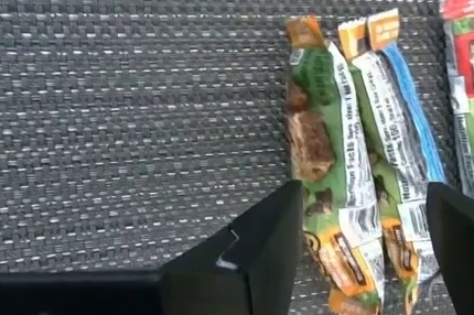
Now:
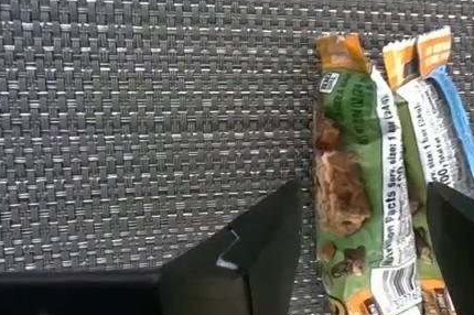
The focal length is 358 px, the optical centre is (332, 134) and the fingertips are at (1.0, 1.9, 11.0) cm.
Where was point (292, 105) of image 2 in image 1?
[268, 78]
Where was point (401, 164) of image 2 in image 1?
[358, 120]
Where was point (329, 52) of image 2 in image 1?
[296, 32]
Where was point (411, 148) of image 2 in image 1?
[366, 107]
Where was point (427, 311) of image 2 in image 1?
[387, 245]
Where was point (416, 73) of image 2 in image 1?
[368, 47]
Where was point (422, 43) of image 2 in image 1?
[372, 22]
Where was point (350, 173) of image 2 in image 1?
[317, 129]
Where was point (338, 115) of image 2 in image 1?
[305, 81]
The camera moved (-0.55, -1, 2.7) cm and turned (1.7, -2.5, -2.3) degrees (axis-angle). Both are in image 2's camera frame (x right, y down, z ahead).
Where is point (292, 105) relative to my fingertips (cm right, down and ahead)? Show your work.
In image 1: (268, 78)
Lens distortion: small
With the camera's turn undone = (268, 78) rotated by (-1.7, 2.5, 2.3) degrees = (286, 87)
Disparity in y = 87 − 105 = -18 px
Pixels from centre = 87 − 134 = -47 px
Depth = (focal length × move down − pixels from centre × move ahead) / disparity = (358 × (-1) − (-47) × 2.7) / (-18) = (-358 − (-126.9)) / (-18) = -231.1 / (-18) = 12.8 cm
Right of the camera = (x − centre x) × depth / focal length = (292 − 332) × 12.8 / 358 = -1.4 cm
Down from the camera = (y − centre y) × depth / focal length = (105 − 134) × 12.8 / 358 = -1.0 cm
From the fingertips = (right, down, depth) − fingertips = (-1.4, -1.0, 12.8) − (1.0, 1.9, 11.0) = (-2.4, -2.9, 1.8) cm
Between the fingers? no
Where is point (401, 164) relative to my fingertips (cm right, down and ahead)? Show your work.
In image 1: (358, 120)
Lens distortion: small
With the camera's turn undone = (358, 120) rotated by (-1.7, 2.5, 2.3) degrees = (374, 132)
Disparity in y = 132 − 164 = -32 px
Pixels from centre = 132 − 134 = -2 px
Depth = (focal length × move down − pixels from centre × move ahead) / disparity = (358 × (-1) − (-2) × 2.7) / (-32) = (-358 − (-5.4)) / (-32) = -352.6 / (-32) = 11.0 cm
Right of the camera = (x − centre x) × depth / focal length = (401 − 332) × 11.0 / 358 = 2.1 cm
Down from the camera = (y − centre y) × depth / focal length = (164 − 134) × 11.0 / 358 = 0.9 cm
From the fingertips = (right, down, depth) − fingertips = (2.1, 0.9, 11.0) − (1.0, 1.9, 11.0) = (1.1, -1.0, 0.0) cm
Between the fingers? yes
